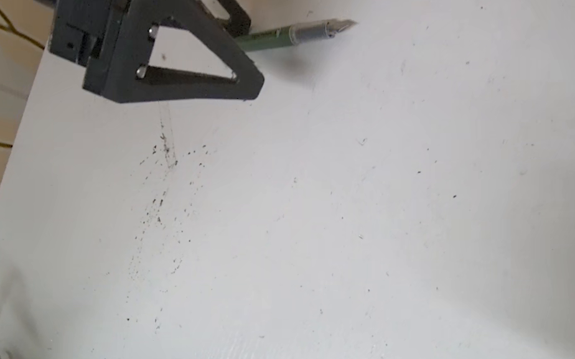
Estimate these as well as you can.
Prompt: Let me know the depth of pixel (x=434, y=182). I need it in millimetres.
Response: about 212 millimetres

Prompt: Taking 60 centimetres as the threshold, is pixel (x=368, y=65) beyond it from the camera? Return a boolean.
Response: false

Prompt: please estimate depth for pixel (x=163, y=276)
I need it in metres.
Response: about 0.346 metres

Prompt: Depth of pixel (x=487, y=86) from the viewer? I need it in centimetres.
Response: about 20.7 centimetres

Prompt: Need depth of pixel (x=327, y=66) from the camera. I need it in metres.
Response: about 0.286 metres

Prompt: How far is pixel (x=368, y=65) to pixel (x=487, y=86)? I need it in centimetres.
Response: about 7.8 centimetres

